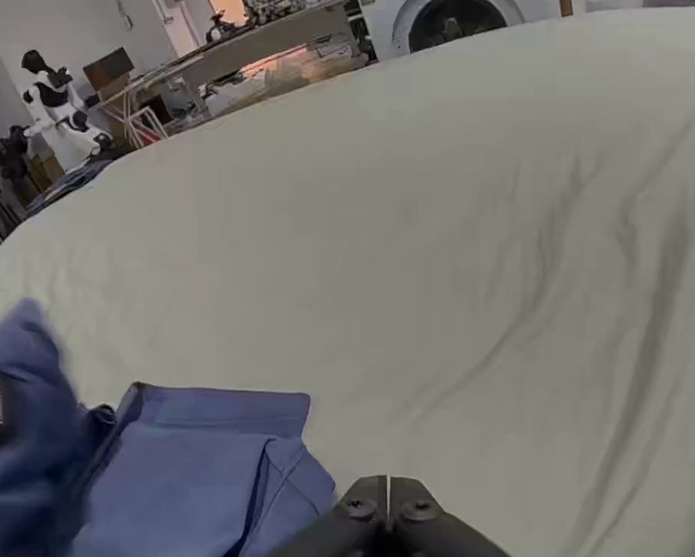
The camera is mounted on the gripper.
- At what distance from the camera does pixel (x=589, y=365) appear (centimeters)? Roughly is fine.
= 20
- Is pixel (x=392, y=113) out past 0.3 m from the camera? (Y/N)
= Y
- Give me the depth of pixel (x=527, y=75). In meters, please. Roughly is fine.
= 0.56
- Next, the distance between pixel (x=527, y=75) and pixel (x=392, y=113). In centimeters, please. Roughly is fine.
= 21
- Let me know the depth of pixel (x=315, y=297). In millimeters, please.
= 332
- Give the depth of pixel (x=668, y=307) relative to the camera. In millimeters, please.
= 204
